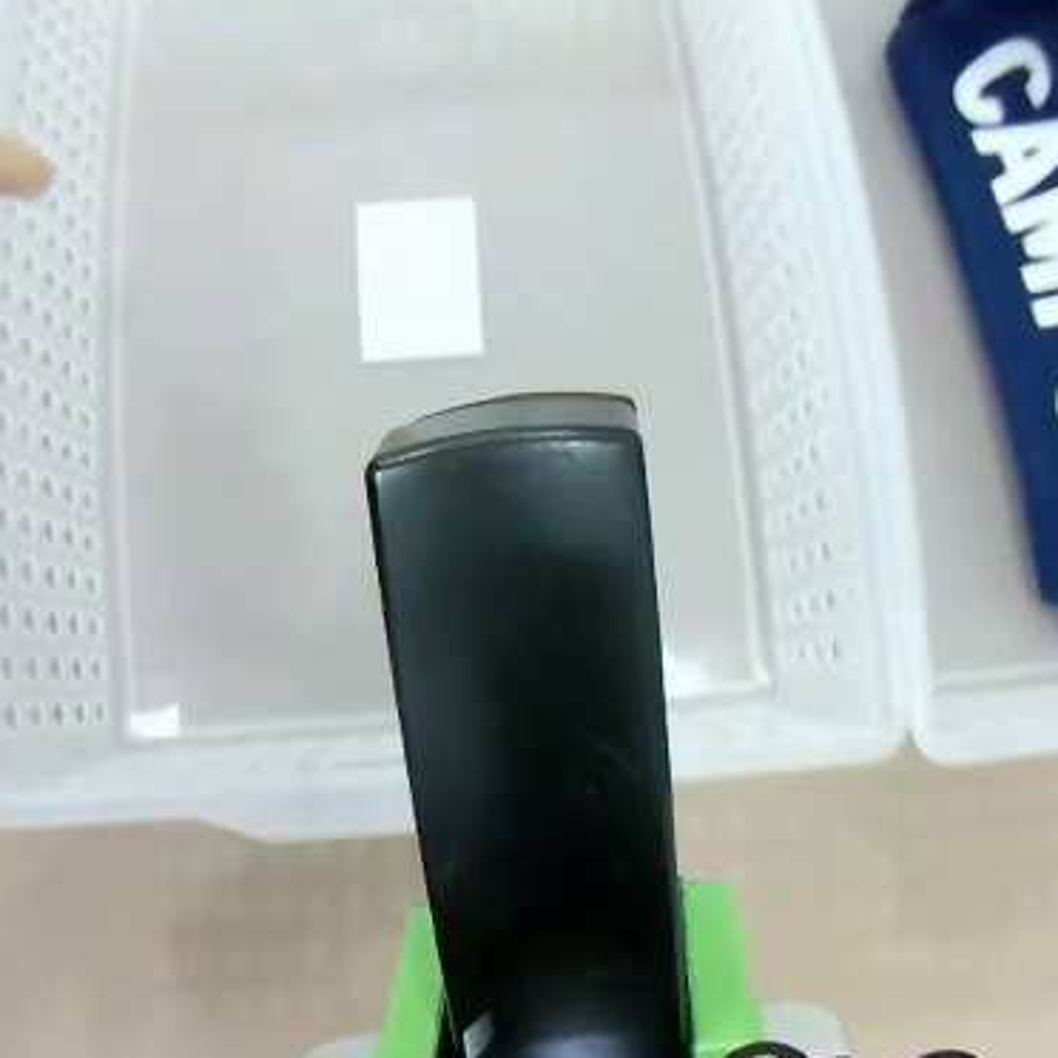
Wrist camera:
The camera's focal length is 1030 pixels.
Operator: to bring the black stapler at pixel [533, 831] to the white label at pixel [416, 277], closer to camera or farther from camera?
Robot: farther
Operator: With the gripper fingers opening to 50 millimeters, is the white label at pixel [416, 277] narrow enough to fit between them? Write 1 for yes and 0 for no.
Robot: 1
Operator: Which direction on screen, down or up, brings the white label at pixel [416, 277] to the black stapler at pixel [533, 831]?
Robot: down
